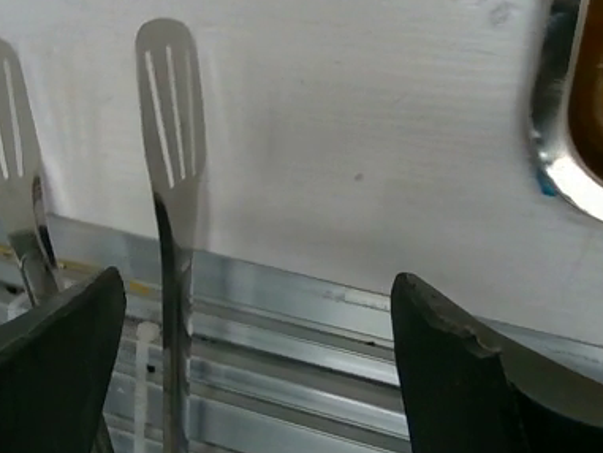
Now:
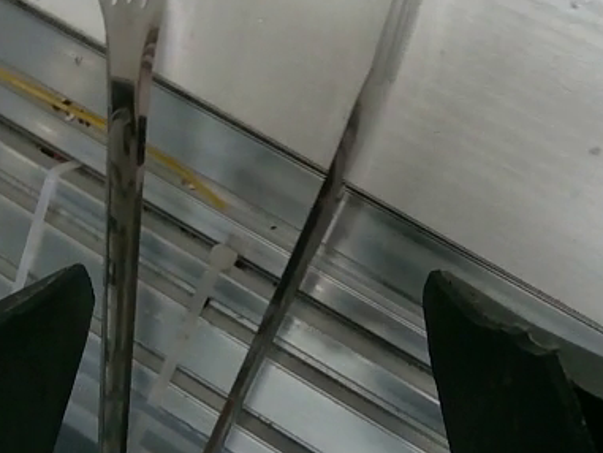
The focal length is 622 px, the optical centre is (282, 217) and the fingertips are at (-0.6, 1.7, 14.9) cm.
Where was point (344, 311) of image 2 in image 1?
[258, 345]
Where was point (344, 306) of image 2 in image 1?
[256, 342]
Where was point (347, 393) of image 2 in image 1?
[275, 409]
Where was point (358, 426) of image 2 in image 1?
[289, 432]
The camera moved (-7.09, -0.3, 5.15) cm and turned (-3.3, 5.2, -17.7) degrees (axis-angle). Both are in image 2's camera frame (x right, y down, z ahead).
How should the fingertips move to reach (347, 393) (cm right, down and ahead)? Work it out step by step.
Match in image 1: (275, 409)
Lens distortion: small
Without the rotation = (275, 409) rotated by (3.3, -5.2, 17.7) degrees = (167, 353)
Shift in x = 167 - 347 = -180 px
Pixels from centre = 167 - 282 = -115 px
Depth = (focal length * move right - pixels from centre * move ahead) / shift = (622 * (-7.09) - (-115) * 5.15) / (-180) = (-4409.98 - (-592.25)) / (-180) = -3817.73 / (-180) = 21.2 cm
Right of the camera = (x - centre x) * depth / focal length = (347 - 282) * 21.2 / 622 = 2.2 cm
Down from the camera = (y - centre y) * depth / focal length = (393 - 217) * 21.2 / 622 = 6.0 cm
From the fingertips = (right, down, depth) - fingertips = (2.2, 6.0, 21.2) - (-0.6, 1.7, 14.9) = (2.8, 4.3, 6.3) cm
Would the fingertips close on that exact spot? no
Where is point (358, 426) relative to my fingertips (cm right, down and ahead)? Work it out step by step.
Match in image 1: (289, 432)
Lens distortion: small
Without the rotation = (289, 432) rotated by (3.3, -5.2, 17.7) degrees = (174, 378)
Shift in x = 174 - 358 = -184 px
Pixels from centre = 174 - 282 = -108 px
Depth = (focal length * move right - pixels from centre * move ahead) / shift = (622 * (-7.09) - (-108) * 5.15) / (-184) = (-4409.98 - (-556.2)) / (-184) = -3853.78 / (-184) = 20.9 cm
Right of the camera = (x - centre x) * depth / focal length = (358 - 282) * 20.9 / 622 = 2.6 cm
Down from the camera = (y - centre y) * depth / focal length = (426 - 217) * 20.9 / 622 = 7.0 cm
From the fingertips = (right, down, depth) - fingertips = (2.6, 7.0, 20.9) - (-0.6, 1.7, 14.9) = (3.2, 5.3, 6.0) cm
Would the fingertips close on that exact spot? no
